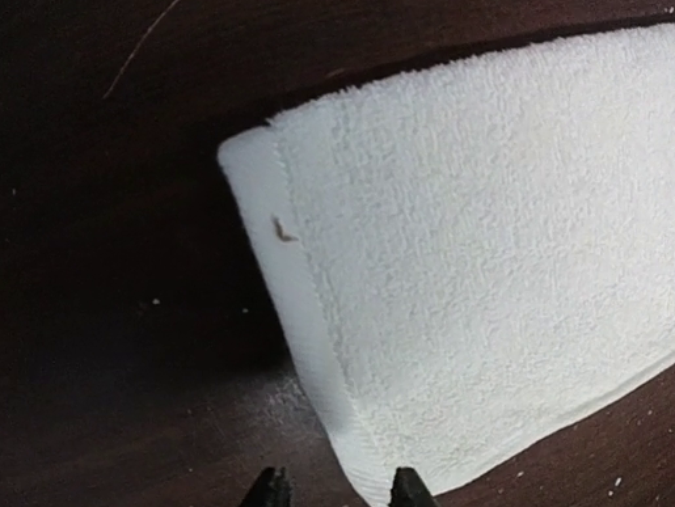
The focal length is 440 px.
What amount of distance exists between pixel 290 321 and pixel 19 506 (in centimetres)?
13.7

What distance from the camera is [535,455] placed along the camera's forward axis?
0.144 metres

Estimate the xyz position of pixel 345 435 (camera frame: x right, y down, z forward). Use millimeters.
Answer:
(2, 56, 127)

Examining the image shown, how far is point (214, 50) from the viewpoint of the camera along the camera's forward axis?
0.323 feet

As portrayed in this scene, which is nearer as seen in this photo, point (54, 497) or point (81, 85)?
point (81, 85)

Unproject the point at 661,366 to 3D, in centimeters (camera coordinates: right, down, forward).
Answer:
(13.2, 4.5, 14.3)

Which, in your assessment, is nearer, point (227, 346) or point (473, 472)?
point (227, 346)

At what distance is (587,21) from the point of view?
0.108 metres

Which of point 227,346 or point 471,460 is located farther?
point 471,460

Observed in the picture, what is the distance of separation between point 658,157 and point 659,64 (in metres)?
0.033

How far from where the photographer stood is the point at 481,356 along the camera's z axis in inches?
4.99

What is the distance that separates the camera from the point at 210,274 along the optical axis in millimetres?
111

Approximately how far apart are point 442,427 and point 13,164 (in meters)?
0.150

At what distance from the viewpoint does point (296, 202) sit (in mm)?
109

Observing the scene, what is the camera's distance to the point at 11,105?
9.3 centimetres

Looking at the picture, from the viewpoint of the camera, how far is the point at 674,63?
0.376ft

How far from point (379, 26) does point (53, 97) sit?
0.087 metres

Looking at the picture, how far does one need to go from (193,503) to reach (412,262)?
0.108 meters

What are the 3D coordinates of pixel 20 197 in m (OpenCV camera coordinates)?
(-0.087, -0.016, 0.099)

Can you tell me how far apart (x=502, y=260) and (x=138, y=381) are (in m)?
0.111

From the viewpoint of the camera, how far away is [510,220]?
118 mm
